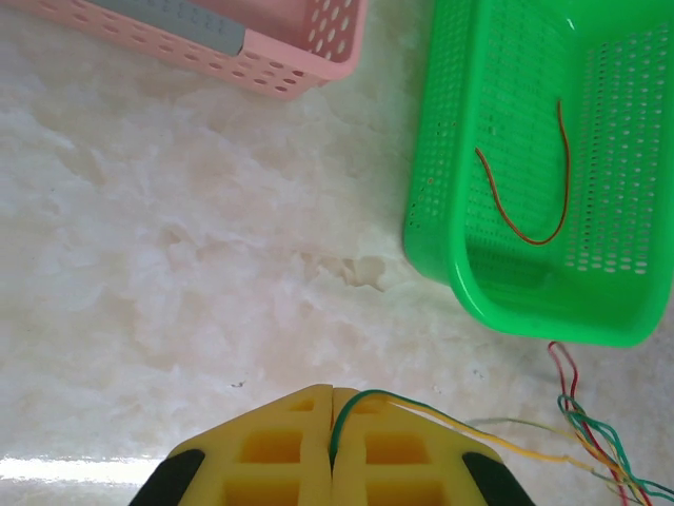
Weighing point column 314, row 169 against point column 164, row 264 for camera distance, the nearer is point column 164, row 264.
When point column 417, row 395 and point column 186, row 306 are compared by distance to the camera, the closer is point column 186, row 306.
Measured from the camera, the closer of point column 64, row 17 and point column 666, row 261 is point column 64, row 17.
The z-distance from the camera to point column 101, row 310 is 247 mm.
